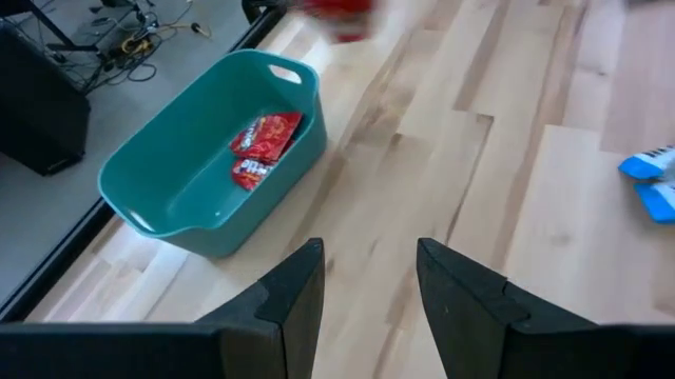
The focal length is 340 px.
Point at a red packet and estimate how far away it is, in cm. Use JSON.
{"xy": [258, 143], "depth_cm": 36.1}
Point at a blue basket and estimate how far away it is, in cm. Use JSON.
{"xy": [170, 190], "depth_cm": 37.5}
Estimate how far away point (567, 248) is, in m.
0.249
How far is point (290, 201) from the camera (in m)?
0.341
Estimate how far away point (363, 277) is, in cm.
27.9
